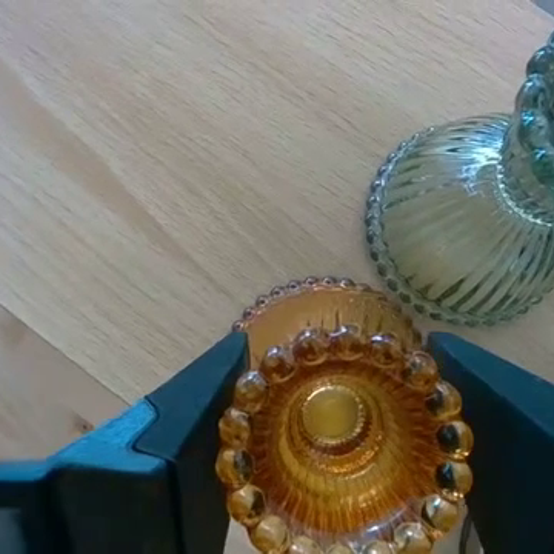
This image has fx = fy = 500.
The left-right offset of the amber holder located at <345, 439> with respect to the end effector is 0.4 centimeters to the left.
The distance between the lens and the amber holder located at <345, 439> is 7.9 centimeters.
